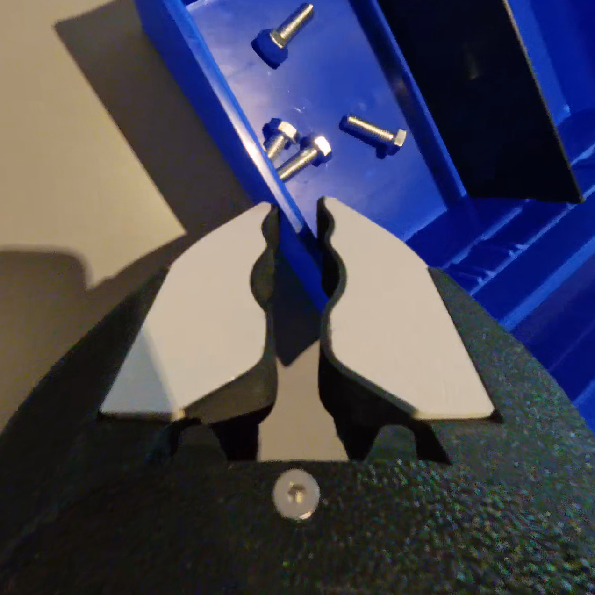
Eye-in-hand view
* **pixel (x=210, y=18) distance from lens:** 17.5 centimeters
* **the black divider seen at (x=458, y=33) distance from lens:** 17.6 centimeters
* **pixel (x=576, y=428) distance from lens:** 6.7 centimeters
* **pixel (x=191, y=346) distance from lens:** 7.8 centimeters
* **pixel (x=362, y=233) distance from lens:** 10.8 centimeters
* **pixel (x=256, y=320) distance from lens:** 8.3 centimeters
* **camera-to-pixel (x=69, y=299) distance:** 19.3 centimeters
